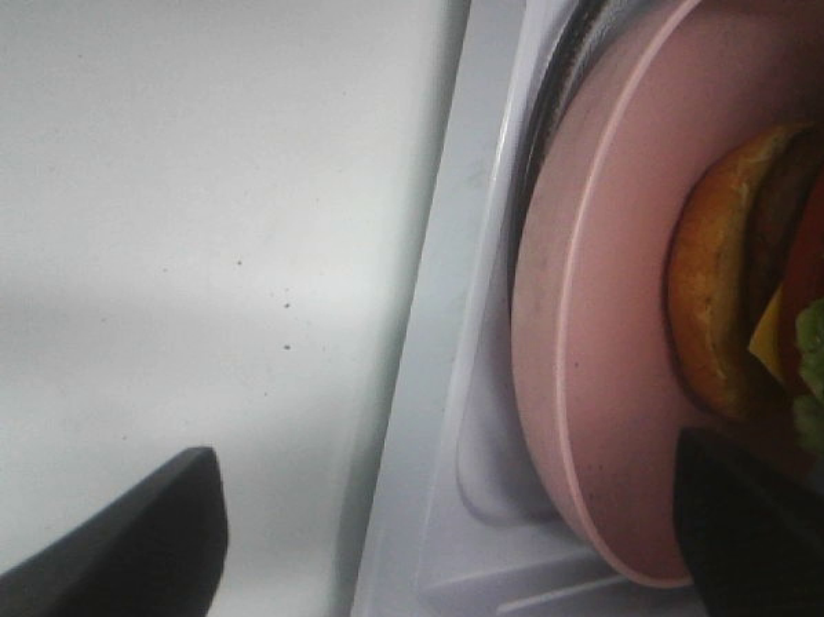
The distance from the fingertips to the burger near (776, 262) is 14.5 cm.
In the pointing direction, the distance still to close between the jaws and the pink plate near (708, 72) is 14.3 cm.
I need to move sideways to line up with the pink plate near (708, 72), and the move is 9.2 cm right.
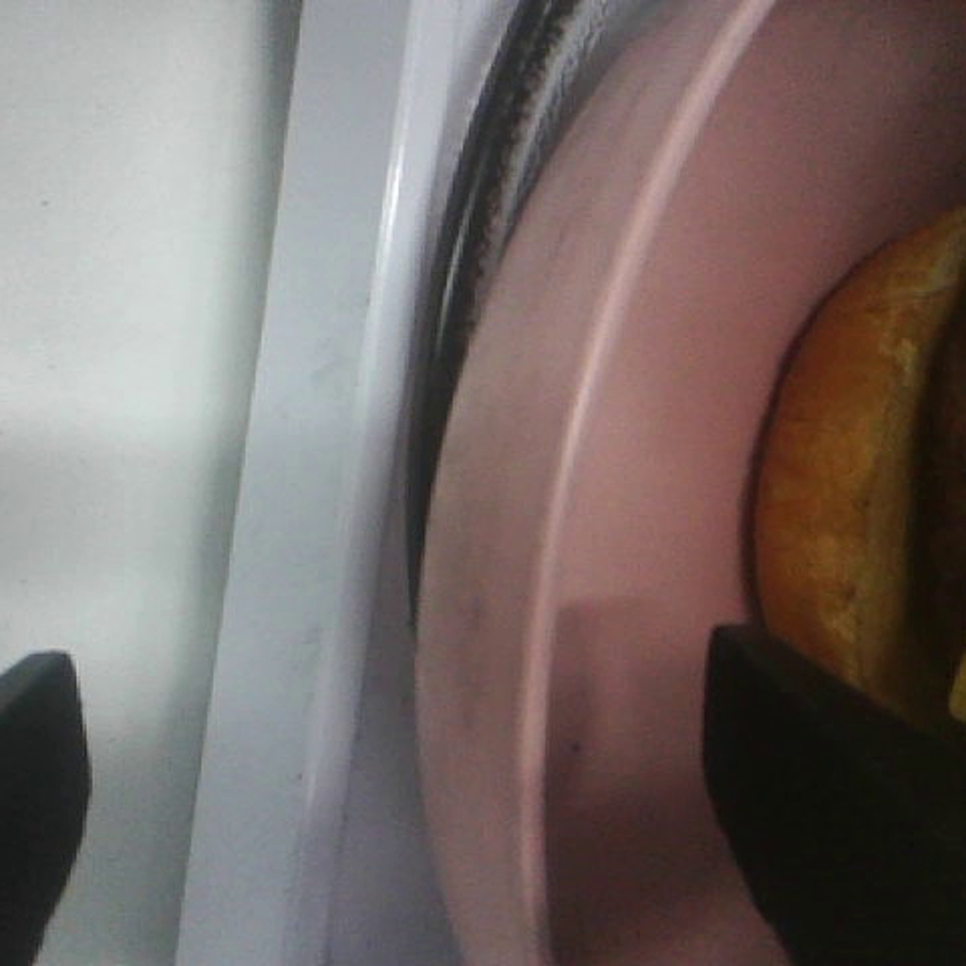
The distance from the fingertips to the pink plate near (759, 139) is 10.6 cm.
